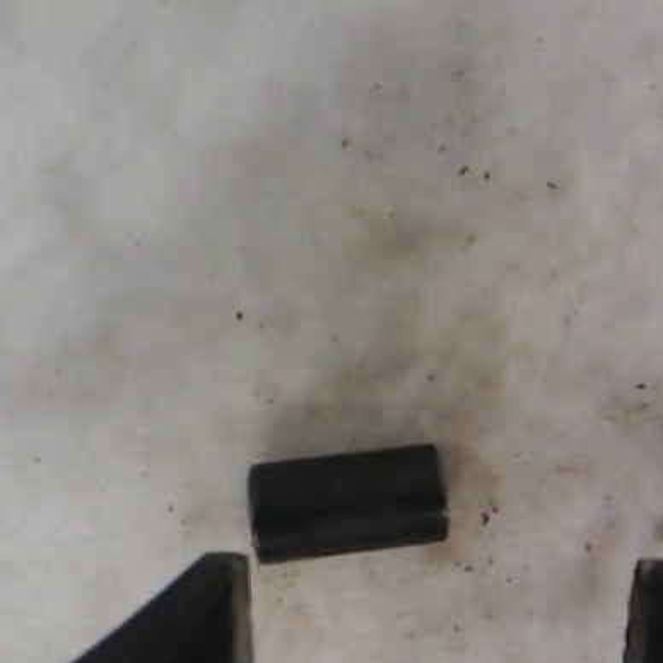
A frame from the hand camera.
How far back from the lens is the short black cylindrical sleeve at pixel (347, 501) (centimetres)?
The short black cylindrical sleeve at pixel (347, 501) sits about 14.4 centimetres away.

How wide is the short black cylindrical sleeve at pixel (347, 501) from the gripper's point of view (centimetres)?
1.7 centimetres, roughly.

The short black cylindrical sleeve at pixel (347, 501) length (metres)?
About 0.034 metres.

